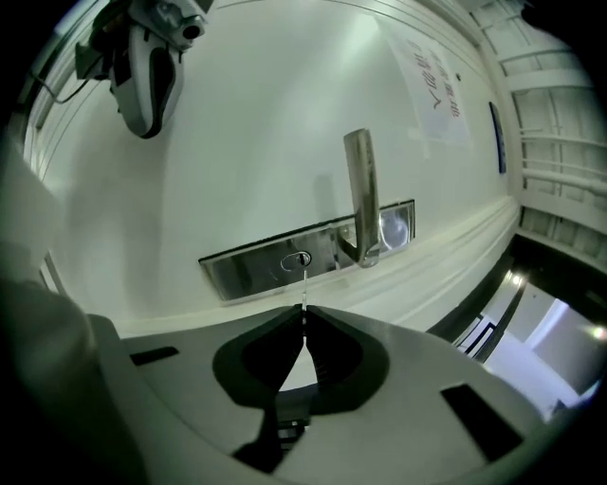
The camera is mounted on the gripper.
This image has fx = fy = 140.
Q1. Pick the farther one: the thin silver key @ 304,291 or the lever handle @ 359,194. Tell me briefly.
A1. The thin silver key, it's more distant.

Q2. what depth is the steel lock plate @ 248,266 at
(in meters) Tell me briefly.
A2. Maybe 0.174 metres.

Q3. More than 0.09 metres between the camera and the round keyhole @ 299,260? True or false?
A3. True

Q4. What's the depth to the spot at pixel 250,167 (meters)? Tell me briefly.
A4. Around 0.152 metres.

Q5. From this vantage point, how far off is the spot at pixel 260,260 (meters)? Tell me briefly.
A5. 0.174 metres or so.

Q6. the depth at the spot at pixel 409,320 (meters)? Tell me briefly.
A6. The depth is 0.217 metres.

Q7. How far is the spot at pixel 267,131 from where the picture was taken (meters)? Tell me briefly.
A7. That's 0.142 metres.

